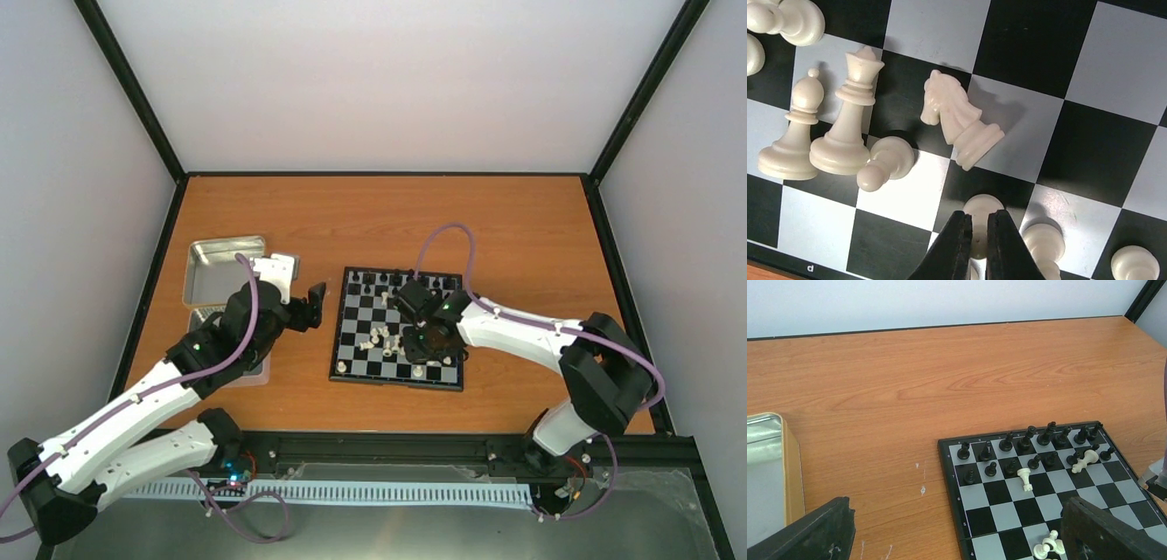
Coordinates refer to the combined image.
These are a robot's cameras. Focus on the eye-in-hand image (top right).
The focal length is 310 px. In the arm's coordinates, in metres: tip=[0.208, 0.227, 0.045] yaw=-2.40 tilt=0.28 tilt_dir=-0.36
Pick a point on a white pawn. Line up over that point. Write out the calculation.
White pawn: at (981, 207)
Going straight down, the gripper lands at: (989, 195)
Error right in the image ≈ -0.002 m
Error up in the image ≈ -0.001 m
Image right, in the arm's axes = (cos(yaw), sin(yaw)) = (cos(-2.40), sin(-2.40)) = (-0.737, -0.675)
Image up, in the arm's axes = (-sin(yaw), cos(yaw)) = (0.675, -0.737)
Move = error right × image right + error up × image up = -0.002 × (-0.737, -0.675) + (-0.001) × (0.675, -0.737) = (0.001, 0.002) m
Goal = tip + move = (0.208, 0.227) + (0.001, 0.002) = (0.209, 0.229) m
Distance to move = √(0.001² + 0.002²) = 0.002 m
Lined up before moving (within 0.02 m)? 0.002 < 0.02, so yes
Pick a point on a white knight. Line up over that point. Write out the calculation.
White knight: at (958, 119)
Going straight down, the gripper lands at: (989, 195)
Error right in the image ≈ -0.008 m
Error up in the image ≈ 0.032 m
Image right, in the arm's axes = (cos(yaw), sin(yaw)) = (cos(-2.40), sin(-2.40)) = (-0.737, -0.675)
Image up, in the arm's axes = (-sin(yaw), cos(yaw)) = (0.675, -0.737)
Move = error right × image right + error up × image up = -0.008 × (-0.737, -0.675) + 0.032 × (0.675, -0.737) = (0.027, -0.018) m
Goal = tip + move = (0.208, 0.227) + (0.027, -0.018) = (0.235, 0.209) m
Distance to move = √(0.027² + (-0.018)²) = 0.032 m
Lined up before moving (within 0.02 m)? 0.032 ≥ 0.02, so no
